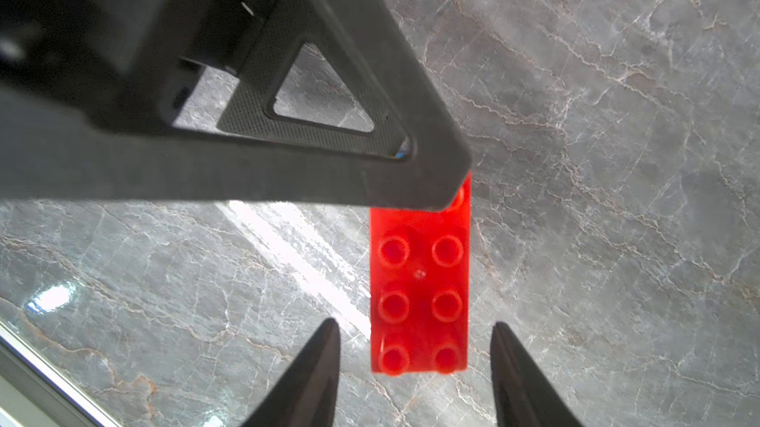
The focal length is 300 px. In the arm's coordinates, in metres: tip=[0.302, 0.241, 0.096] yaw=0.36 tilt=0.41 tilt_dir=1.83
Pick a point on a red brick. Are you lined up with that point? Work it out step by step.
Red brick: pixel (419, 280)
Where the gripper would land: (415, 339)
Error right in the picture ≈ 0.000 m
Error up in the picture ≈ 0.021 m
Picture right, in the arm's axes = (cos(yaw), sin(yaw)) = (cos(0.36), sin(0.36)) = (0.936, 0.352)
Picture up, in the arm's axes = (-sin(yaw), cos(yaw)) = (-0.352, 0.936)
Move = error right × picture right + error up × picture up = 0.000 × (0.936, 0.352) + 0.021 × (-0.352, 0.936) = (-0.007, 0.020) m
Target = tip + move = (0.302, 0.241) + (-0.007, 0.020) = (0.295, 0.261) m
Length of the move = √((-0.007)² + 0.020²) = 0.021 m
Lined up (within 0.02 m)? 0.021 ≥ 0.02, so no
